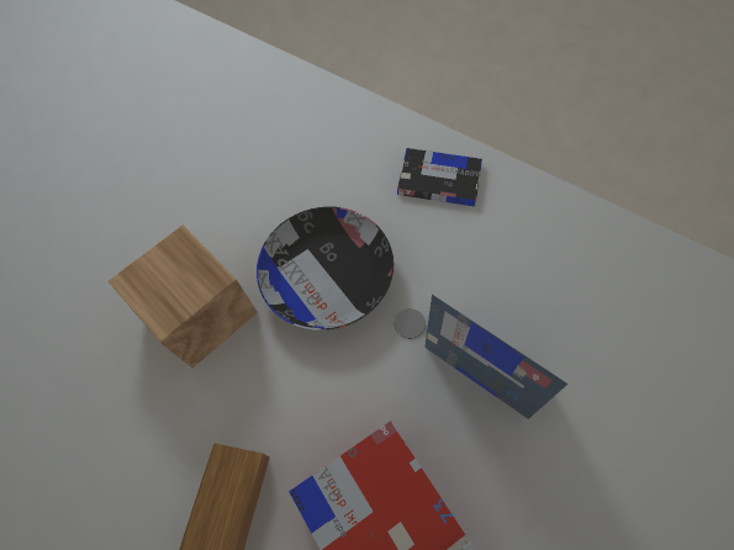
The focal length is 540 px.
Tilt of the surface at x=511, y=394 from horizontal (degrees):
90
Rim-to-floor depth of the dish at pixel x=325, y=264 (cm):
1.7
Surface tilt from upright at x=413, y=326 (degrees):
90
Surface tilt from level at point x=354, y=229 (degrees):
47
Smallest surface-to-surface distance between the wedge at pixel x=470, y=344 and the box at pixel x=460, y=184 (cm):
9.8
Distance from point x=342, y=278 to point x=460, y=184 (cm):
12.4
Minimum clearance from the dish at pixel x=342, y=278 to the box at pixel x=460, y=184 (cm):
4.3
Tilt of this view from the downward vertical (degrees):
25
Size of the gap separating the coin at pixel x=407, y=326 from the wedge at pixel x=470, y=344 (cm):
0.8
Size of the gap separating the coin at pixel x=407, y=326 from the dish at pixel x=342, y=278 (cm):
2.0
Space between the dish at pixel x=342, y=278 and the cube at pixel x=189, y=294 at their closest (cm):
0.9
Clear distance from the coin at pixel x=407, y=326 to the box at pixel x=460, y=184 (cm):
9.7
